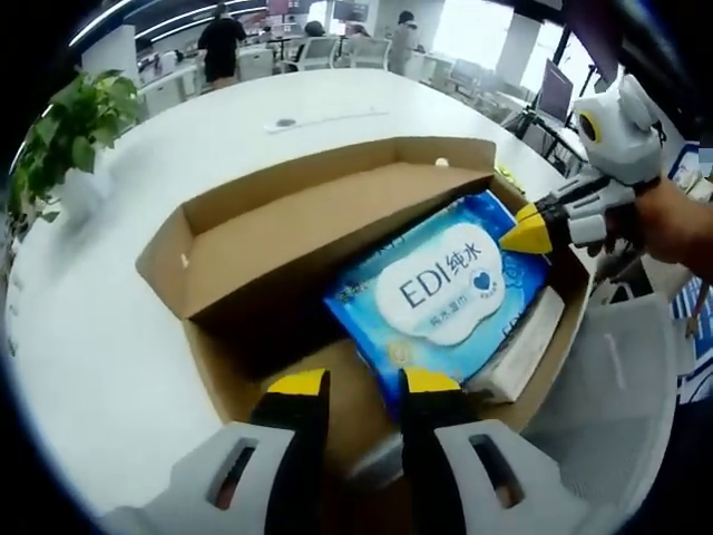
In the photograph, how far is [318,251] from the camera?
13.1cm

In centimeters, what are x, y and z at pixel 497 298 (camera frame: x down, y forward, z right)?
(2.4, 15.7, 10.0)

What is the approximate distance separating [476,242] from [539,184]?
17.55 inches

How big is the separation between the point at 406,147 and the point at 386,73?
2.989ft

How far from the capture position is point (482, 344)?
5.74 inches

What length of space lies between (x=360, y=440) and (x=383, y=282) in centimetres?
11.8

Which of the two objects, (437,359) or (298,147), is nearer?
(437,359)

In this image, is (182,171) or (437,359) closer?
(437,359)

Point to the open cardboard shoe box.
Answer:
(279, 240)

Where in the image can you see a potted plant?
(67,128)

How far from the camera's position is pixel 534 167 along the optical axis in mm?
474

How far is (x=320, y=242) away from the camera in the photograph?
0.437 ft

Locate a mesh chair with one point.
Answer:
[624,401]

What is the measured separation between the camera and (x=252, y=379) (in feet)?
0.49

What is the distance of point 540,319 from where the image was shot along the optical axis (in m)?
0.15

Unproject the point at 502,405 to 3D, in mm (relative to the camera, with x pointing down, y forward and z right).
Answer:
(95, 120, 95)

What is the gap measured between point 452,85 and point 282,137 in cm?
473.1

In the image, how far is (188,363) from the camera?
0.505 ft

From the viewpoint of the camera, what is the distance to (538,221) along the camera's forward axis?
14.5 centimetres

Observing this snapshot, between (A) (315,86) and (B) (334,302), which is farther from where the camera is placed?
(A) (315,86)
